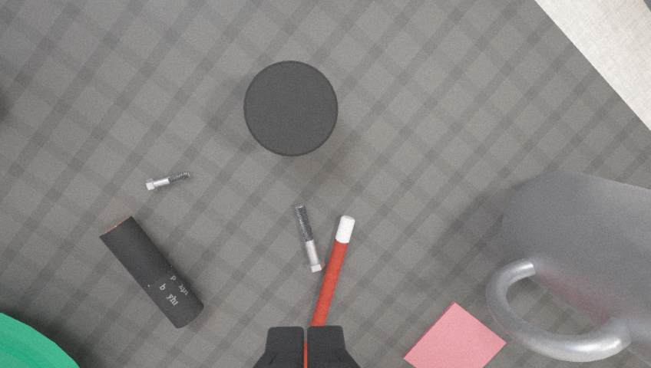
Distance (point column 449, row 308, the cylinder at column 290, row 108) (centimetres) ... 16.7
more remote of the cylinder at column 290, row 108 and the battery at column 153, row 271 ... battery
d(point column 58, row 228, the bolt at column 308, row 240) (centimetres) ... 13.6
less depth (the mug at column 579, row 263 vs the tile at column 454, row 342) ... mug
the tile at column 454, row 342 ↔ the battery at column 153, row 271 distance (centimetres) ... 19.0
